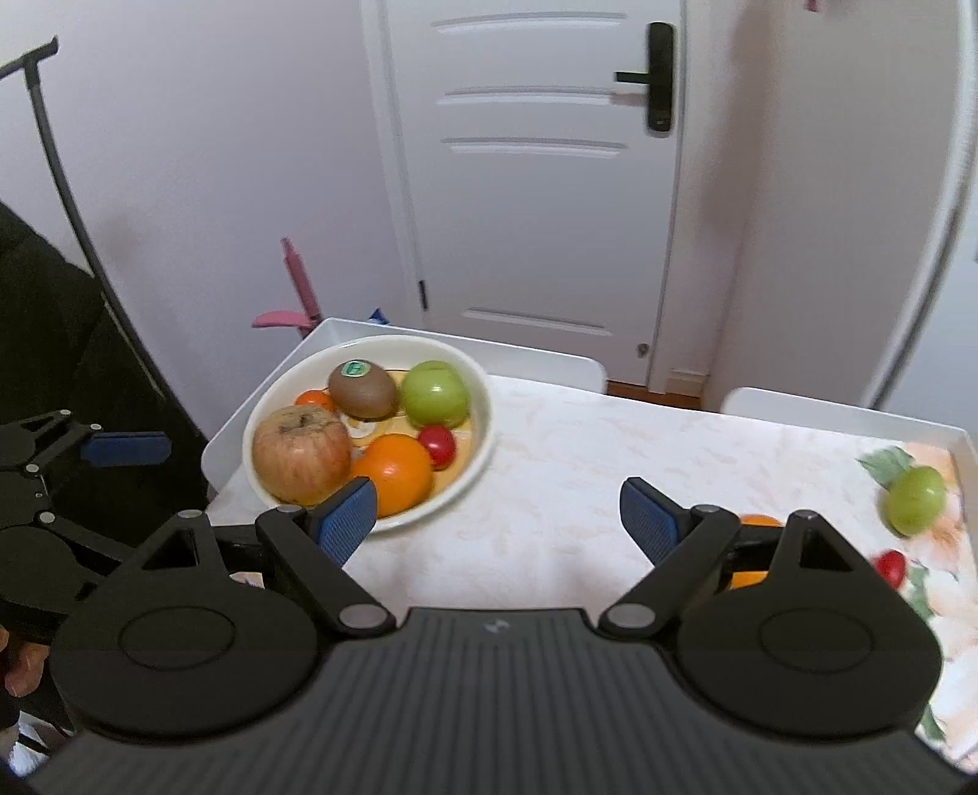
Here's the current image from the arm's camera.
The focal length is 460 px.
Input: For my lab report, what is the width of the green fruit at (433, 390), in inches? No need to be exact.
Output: 2in
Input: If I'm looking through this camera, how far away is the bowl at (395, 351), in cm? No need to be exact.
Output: 40cm
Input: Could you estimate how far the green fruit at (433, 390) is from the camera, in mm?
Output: 325mm
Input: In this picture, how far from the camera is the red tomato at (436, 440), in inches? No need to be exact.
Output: 12in
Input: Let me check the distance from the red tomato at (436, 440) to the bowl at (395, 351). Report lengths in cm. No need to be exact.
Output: 12cm
